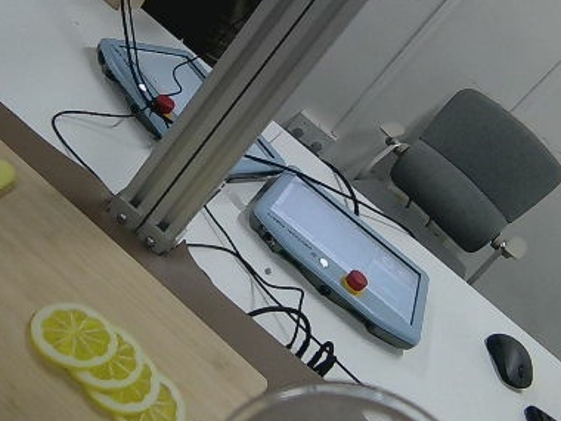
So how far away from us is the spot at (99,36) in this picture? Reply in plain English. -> The camera is separated from the spot at (99,36) by 109.8 cm.
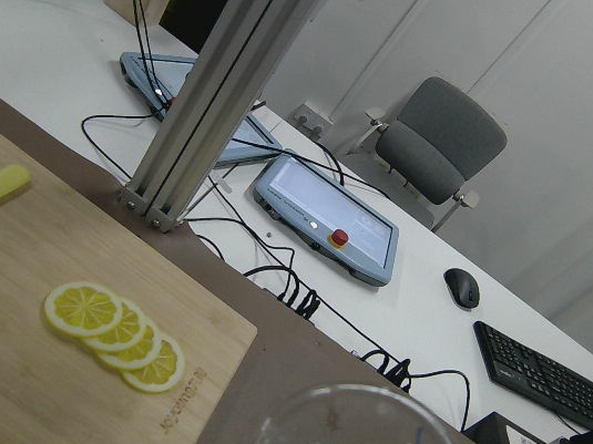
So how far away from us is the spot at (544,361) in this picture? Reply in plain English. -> The camera is separated from the spot at (544,361) by 106.9 cm.
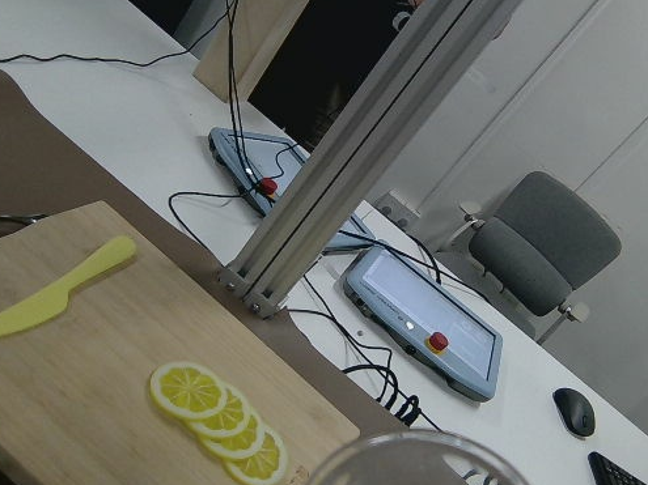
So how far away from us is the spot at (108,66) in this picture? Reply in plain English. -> The camera is separated from the spot at (108,66) by 107.8 cm.
